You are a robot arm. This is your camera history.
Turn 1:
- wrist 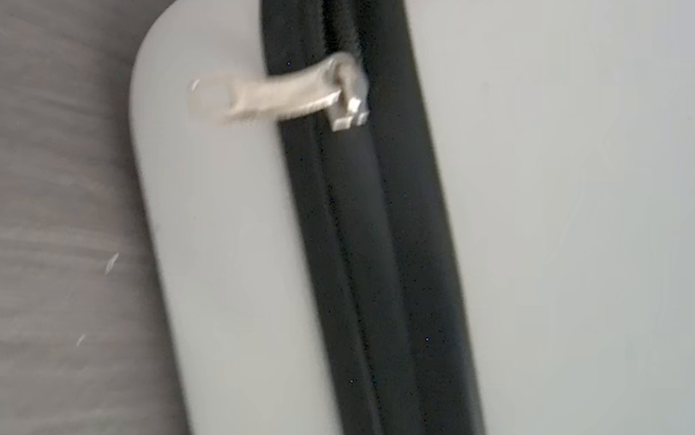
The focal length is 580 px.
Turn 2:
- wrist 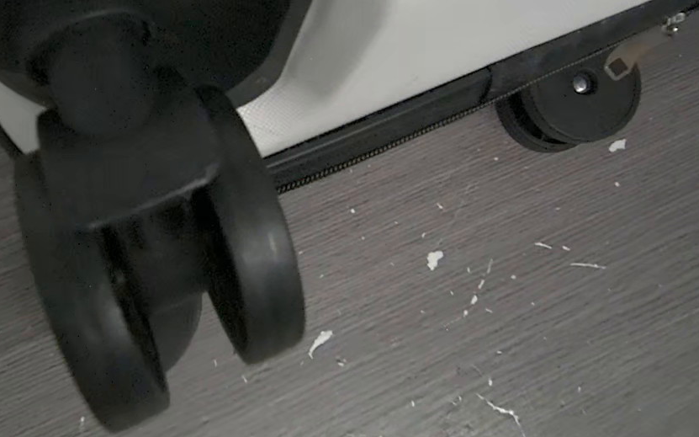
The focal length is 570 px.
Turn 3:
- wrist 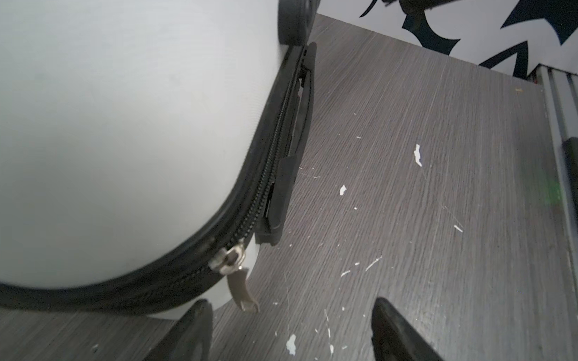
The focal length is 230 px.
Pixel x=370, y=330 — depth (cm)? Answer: 17.4 cm.
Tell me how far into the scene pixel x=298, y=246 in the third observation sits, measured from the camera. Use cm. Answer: 20.8 cm.
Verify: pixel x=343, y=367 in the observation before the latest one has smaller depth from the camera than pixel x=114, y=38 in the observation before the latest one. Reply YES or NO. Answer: NO.
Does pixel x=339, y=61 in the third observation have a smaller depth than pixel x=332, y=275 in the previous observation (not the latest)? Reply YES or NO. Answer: NO.
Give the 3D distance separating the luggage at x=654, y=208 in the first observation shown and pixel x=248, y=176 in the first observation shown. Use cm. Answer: 9.8 cm.
